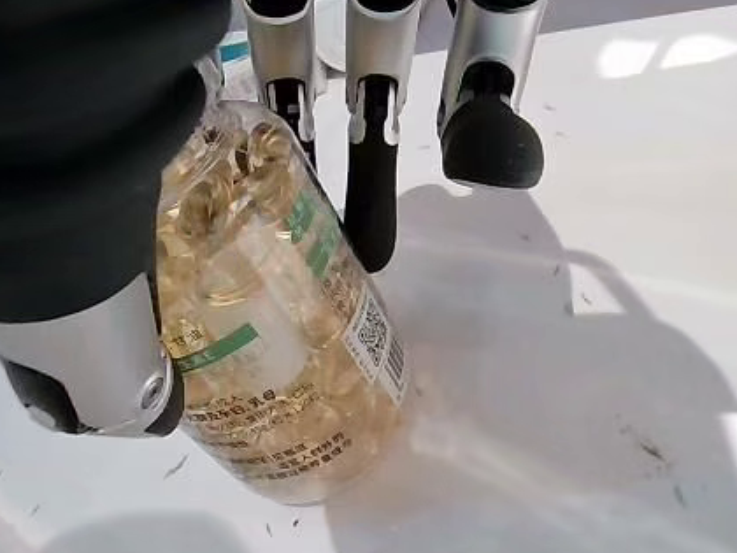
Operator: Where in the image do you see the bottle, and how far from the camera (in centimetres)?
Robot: (271, 320), 9.9 cm
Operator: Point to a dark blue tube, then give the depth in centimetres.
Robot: I'd need a view that shows the dark blue tube, and this one doesn't.
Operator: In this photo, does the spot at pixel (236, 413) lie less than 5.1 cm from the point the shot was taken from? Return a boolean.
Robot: false
